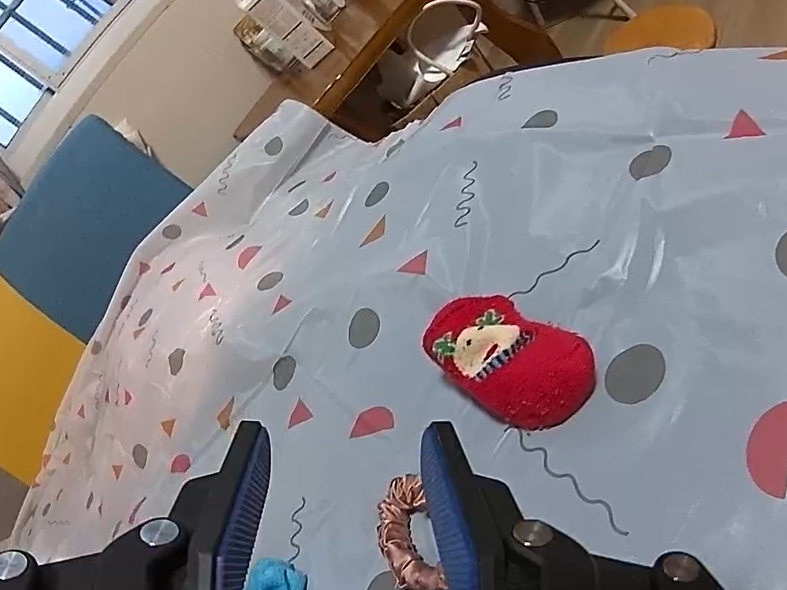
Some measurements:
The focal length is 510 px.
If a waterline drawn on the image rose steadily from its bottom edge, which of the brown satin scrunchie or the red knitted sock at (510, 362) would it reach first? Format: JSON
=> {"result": "the brown satin scrunchie"}
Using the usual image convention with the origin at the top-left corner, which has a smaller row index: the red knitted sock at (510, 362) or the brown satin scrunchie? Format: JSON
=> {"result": "the red knitted sock"}
